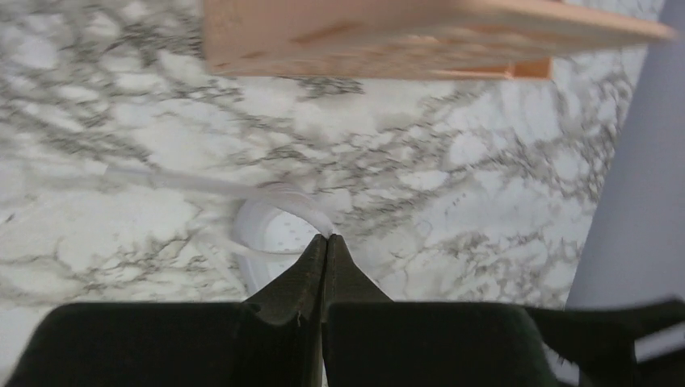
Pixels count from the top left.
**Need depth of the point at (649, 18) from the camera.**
57.8cm

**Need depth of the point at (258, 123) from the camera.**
31.4cm

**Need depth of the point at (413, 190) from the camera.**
42.5cm

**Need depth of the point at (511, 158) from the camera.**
49.9cm

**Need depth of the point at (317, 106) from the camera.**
33.6cm

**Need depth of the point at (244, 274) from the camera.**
34.3cm

